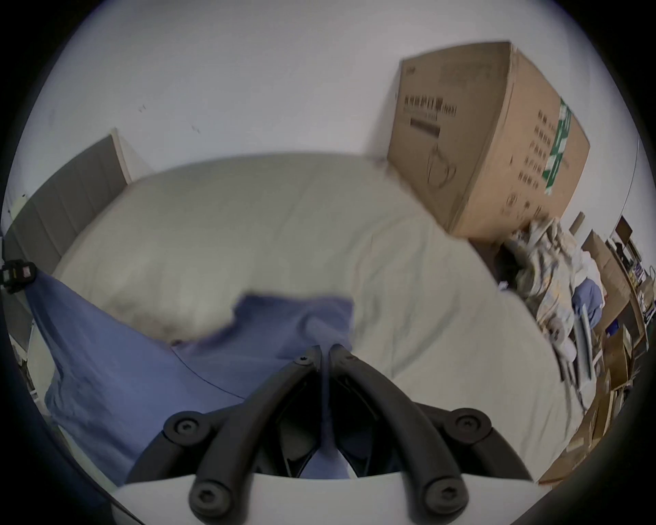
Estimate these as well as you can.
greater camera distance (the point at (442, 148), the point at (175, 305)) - The point at (442, 148).
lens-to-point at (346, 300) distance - 27.1 centimeters.
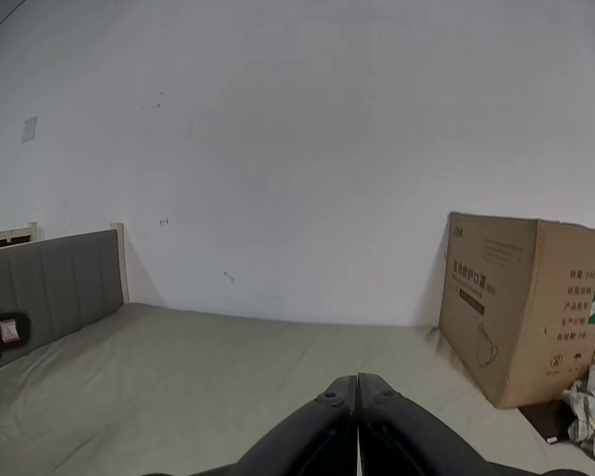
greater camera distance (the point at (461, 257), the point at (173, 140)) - The point at (173, 140).
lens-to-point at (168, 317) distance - 119.3 centimeters.
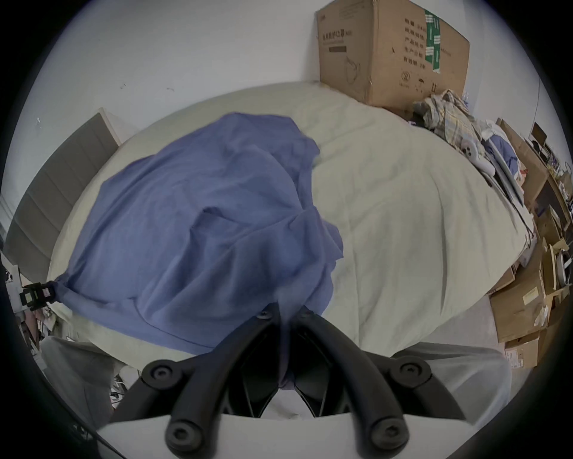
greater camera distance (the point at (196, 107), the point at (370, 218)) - The point at (196, 107).
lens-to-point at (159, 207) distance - 22.0 centimeters.
